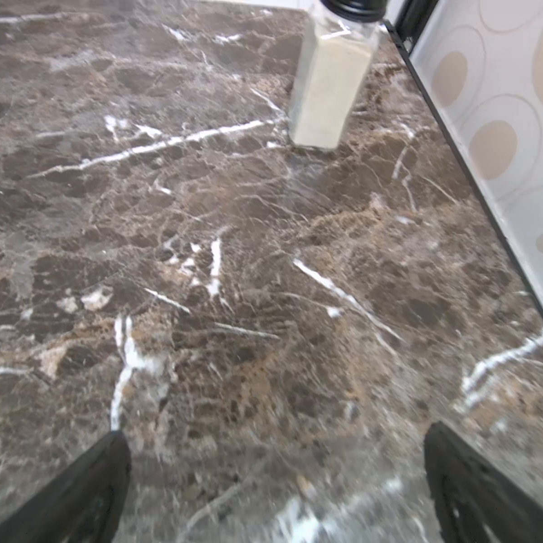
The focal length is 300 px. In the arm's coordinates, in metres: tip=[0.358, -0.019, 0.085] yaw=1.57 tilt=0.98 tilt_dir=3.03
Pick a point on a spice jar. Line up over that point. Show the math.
Spice jar: pixel (328, 89)
Going straight down, the gripper lands at: (252, 445)
Error right in the image ≈ 0.038 m
Error up in the image ≈ 0.202 m
Image right, in the arm's axes = (cos(yaw), sin(yaw)) = (cos(1.57), sin(1.57)) = (0.001, 1.000)
Image up, in the arm's axes = (-sin(yaw), cos(yaw)) = (-1.000, 0.001)
Move = error right * image right + error up * image up = 0.038 * (0.001, 1.000) + 0.202 * (-1.000, 0.001) = (-0.202, 0.038) m
Target = tip + move = (0.358, -0.019) + (-0.202, 0.038) = (0.156, 0.019) m
Distance to move = sqrt((-0.202)^2 + 0.038^2) = 0.206 m
Lined up before moving (within 0.02 m)? 0.206 >= 0.02, so no
